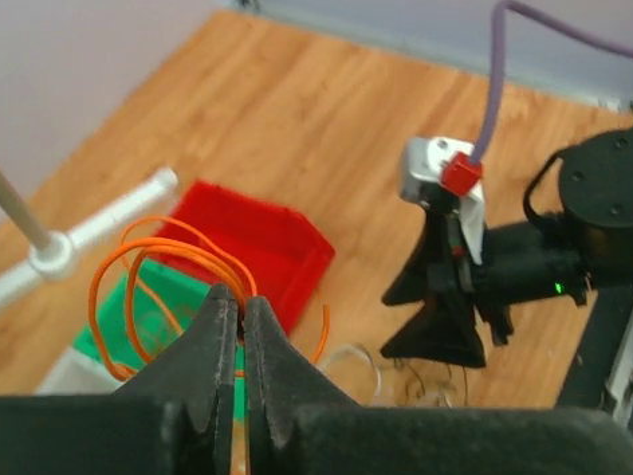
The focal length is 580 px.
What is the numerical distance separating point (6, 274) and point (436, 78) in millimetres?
647

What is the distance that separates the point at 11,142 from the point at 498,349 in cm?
64.9

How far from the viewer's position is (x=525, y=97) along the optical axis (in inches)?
32.41

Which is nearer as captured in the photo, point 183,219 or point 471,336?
point 471,336

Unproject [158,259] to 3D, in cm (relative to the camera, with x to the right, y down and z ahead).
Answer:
(-17.3, 2.4, 61.6)

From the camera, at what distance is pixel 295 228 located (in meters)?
0.651

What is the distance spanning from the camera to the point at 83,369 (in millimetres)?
553

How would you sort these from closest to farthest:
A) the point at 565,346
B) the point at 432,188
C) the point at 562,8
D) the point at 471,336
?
the point at 432,188 < the point at 471,336 < the point at 565,346 < the point at 562,8

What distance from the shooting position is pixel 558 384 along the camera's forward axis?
1.956ft

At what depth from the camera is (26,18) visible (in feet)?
2.237

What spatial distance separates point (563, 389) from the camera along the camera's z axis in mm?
599

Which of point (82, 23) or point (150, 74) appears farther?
point (150, 74)

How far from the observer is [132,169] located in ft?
2.616

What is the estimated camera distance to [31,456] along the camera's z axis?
3.1 cm

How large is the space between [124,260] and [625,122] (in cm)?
66.2

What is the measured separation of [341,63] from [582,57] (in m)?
0.339

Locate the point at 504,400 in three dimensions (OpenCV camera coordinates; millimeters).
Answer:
(180, 158, 589)

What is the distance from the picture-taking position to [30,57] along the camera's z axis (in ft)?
2.319

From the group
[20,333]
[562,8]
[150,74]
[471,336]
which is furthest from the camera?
[150,74]

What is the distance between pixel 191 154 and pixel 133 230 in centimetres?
14.1

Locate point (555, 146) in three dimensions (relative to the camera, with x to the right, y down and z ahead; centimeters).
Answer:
(29.8, -11.5, 77.0)

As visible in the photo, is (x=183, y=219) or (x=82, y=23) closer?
(x=183, y=219)
